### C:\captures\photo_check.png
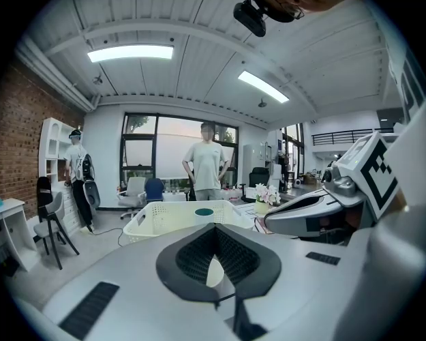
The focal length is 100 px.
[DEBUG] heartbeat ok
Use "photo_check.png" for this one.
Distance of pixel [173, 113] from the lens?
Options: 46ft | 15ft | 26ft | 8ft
8ft

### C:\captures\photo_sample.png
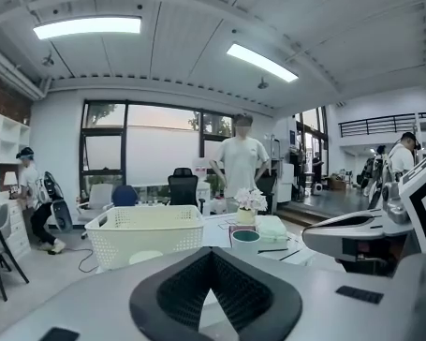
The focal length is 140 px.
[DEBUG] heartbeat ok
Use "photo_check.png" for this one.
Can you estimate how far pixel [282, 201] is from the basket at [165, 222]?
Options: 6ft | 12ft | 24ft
12ft

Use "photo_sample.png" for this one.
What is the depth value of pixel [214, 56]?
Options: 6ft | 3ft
6ft

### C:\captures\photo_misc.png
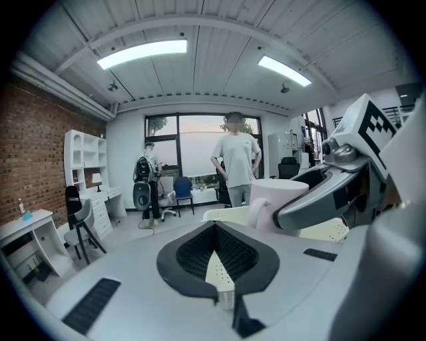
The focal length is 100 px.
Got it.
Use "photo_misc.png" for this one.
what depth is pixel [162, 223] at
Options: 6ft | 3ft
6ft

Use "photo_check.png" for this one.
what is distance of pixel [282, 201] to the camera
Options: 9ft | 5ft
9ft

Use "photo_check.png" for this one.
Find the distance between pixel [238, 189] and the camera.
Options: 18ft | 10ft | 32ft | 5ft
10ft

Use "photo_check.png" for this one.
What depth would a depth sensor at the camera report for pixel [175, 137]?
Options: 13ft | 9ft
9ft

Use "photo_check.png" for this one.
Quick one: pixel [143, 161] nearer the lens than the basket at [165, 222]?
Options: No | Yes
No

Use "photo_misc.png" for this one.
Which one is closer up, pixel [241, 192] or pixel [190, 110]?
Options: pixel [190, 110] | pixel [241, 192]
pixel [241, 192]

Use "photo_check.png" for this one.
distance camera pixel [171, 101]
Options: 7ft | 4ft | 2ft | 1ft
7ft

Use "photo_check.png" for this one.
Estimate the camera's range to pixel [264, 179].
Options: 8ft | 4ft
8ft

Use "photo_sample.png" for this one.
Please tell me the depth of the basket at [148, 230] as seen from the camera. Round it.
1ft

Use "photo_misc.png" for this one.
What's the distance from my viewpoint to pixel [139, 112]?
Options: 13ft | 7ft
7ft

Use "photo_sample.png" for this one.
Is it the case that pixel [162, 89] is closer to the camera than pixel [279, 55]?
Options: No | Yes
No

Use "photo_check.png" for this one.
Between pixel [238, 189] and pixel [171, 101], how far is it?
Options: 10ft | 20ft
10ft

